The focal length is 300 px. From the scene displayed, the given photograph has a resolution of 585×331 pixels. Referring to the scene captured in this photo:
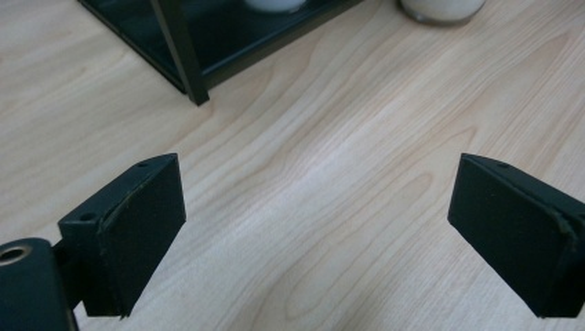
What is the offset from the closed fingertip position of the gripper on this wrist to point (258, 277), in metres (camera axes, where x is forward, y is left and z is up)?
(0.018, 0.025, -0.047)

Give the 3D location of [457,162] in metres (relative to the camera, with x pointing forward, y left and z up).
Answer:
(0.164, -0.091, 0.002)

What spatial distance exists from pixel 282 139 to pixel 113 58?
0.151m

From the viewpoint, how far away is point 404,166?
16.3cm

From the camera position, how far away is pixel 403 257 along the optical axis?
0.439 feet

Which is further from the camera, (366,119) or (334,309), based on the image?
(366,119)

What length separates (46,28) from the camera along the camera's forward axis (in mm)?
246

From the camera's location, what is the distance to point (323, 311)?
0.399 feet

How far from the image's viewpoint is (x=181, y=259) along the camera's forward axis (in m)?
0.133

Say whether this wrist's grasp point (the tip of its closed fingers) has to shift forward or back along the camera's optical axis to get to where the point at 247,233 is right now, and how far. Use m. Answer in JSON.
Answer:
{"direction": "forward", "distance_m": 0.029}

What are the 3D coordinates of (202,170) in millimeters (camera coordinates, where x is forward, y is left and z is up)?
(162, 49, -2)

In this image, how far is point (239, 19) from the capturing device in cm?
23.3

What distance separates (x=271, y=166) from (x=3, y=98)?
18.6cm

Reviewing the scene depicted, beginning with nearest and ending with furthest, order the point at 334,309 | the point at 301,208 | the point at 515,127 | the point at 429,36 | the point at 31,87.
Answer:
1. the point at 334,309
2. the point at 301,208
3. the point at 515,127
4. the point at 31,87
5. the point at 429,36

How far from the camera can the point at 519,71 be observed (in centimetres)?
21.6

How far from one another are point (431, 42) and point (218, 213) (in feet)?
0.691

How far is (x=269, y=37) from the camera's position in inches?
8.69

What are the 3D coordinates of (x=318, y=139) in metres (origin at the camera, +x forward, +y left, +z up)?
(0.174, -0.015, 0.015)

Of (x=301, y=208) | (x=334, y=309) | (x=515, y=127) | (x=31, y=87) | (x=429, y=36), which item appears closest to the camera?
(x=334, y=309)

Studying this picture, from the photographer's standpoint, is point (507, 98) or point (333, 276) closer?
point (333, 276)

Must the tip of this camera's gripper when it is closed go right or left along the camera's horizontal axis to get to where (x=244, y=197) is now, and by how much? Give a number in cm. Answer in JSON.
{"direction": "left", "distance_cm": 3.4}

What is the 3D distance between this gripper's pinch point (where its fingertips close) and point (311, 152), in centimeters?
5.8

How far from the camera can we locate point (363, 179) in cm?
15.8

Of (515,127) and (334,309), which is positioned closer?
(334,309)

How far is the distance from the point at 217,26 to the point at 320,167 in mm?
147

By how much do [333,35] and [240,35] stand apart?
0.075 meters

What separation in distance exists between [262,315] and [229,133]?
10.2 centimetres
